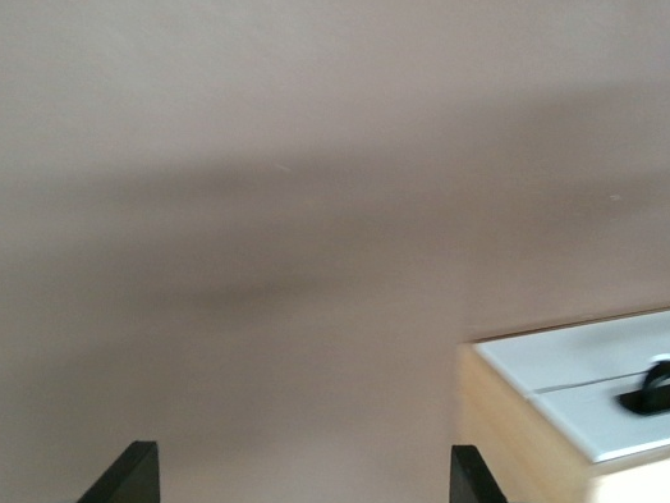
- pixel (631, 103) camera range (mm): 425
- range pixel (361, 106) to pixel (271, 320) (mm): 186
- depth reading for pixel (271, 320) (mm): 416
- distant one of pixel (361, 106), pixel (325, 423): pixel (325, 423)
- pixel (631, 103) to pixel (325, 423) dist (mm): 393
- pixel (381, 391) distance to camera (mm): 464
